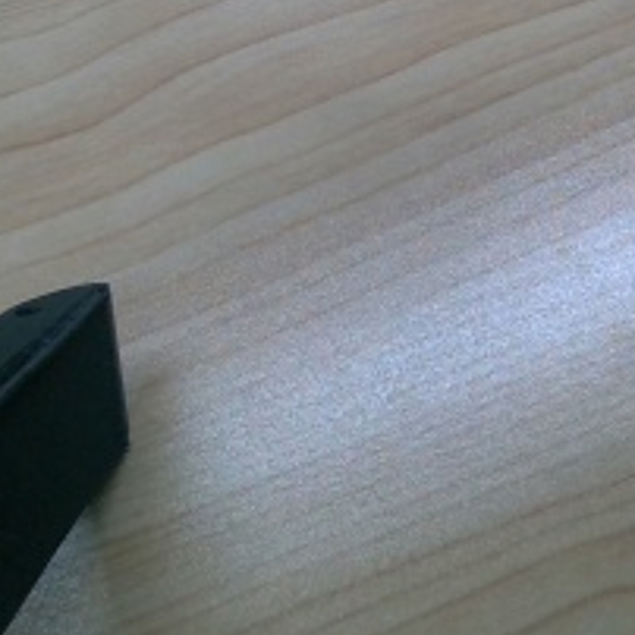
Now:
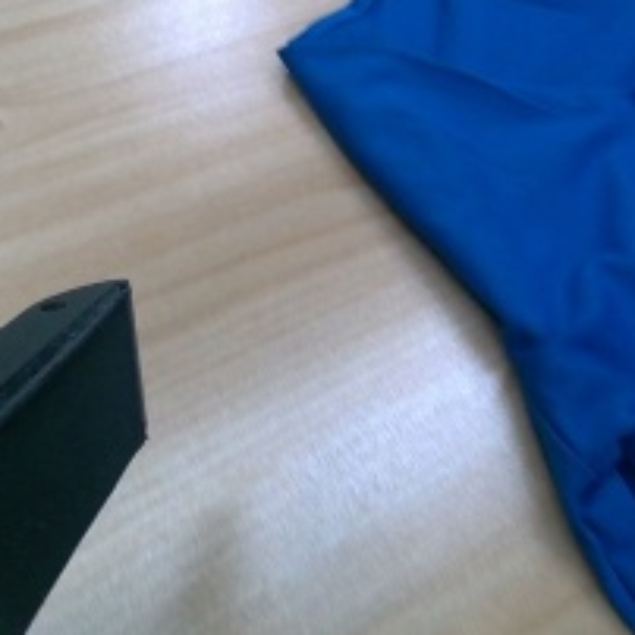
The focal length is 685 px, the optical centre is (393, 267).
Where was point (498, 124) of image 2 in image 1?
out of view
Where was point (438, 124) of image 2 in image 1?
out of view
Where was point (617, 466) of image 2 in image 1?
out of view
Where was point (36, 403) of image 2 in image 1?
on the gripper
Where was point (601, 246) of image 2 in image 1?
out of view
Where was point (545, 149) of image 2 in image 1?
out of view
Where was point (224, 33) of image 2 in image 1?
out of view
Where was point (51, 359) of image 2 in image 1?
on the gripper
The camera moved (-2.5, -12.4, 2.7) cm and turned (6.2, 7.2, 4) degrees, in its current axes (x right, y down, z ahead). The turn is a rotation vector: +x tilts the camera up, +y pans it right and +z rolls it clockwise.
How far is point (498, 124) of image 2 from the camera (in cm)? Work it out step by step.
Same point in image 1: out of view, so can't triangulate
Depth: about 19.5 cm
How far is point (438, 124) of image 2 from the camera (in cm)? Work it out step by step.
Same point in image 1: out of view, so can't triangulate
Depth: about 18.8 cm
